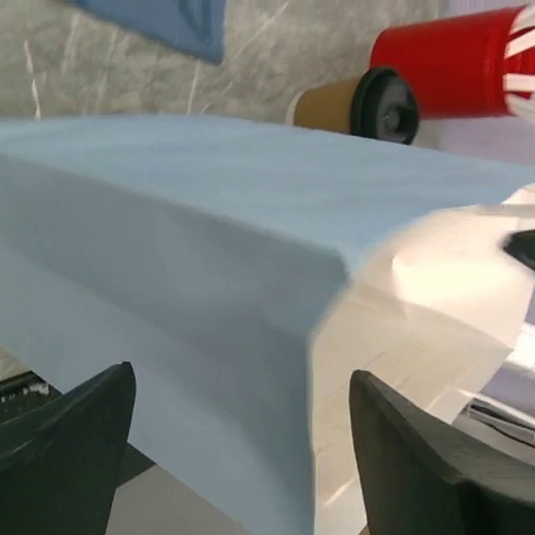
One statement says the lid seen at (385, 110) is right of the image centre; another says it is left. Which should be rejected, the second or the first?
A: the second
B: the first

A: the second

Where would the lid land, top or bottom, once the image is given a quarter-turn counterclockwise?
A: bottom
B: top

B: top

